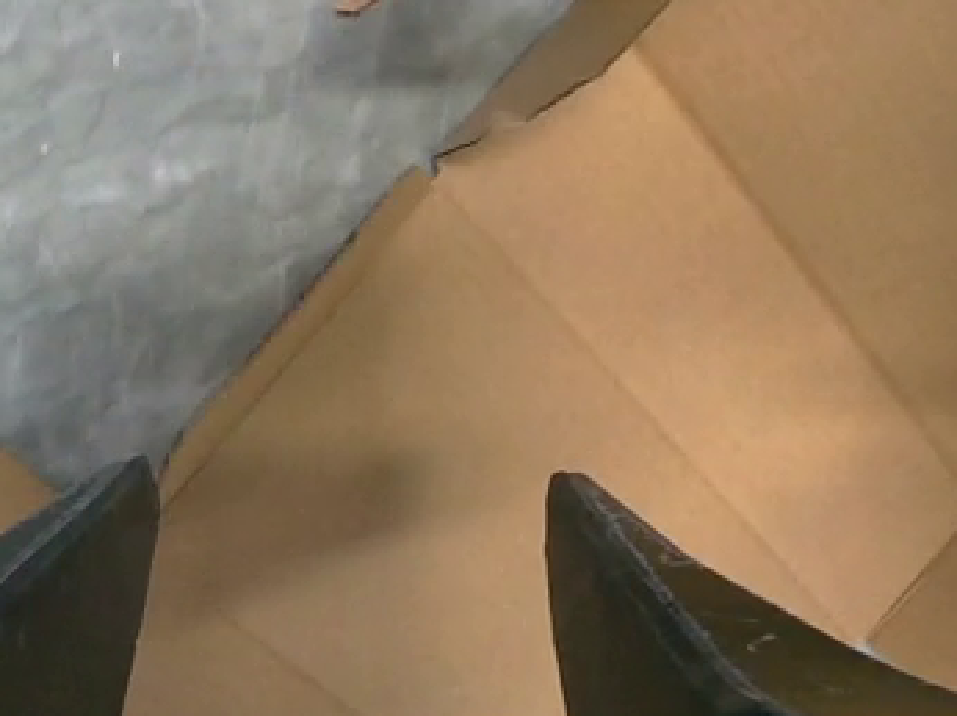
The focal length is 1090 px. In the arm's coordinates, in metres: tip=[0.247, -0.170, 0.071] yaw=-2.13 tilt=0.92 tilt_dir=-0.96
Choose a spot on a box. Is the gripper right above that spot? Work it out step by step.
Box: at (856, 241)
Spot straight below the gripper: (211, 437)
Error right in the image ≈ 0.140 m
Error up in the image ≈ 0.040 m
Image right, in the arm's axes = (cos(yaw), sin(yaw)) = (cos(-2.13), sin(-2.13)) = (-0.531, -0.848)
Image up, in the arm's axes = (-sin(yaw), cos(yaw)) = (0.848, -0.531)
Move = error right × image right + error up × image up = 0.140 × (-0.531, -0.848) + 0.040 × (0.848, -0.531) = (-0.040, -0.140) m
Goal = tip + move = (0.247, -0.170) + (-0.040, -0.140) = (0.207, -0.310) m
Length of the move = √((-0.040)² + (-0.140)²) = 0.146 m
Lined up (within 0.02 m)? 0.146 ≥ 0.02, so no
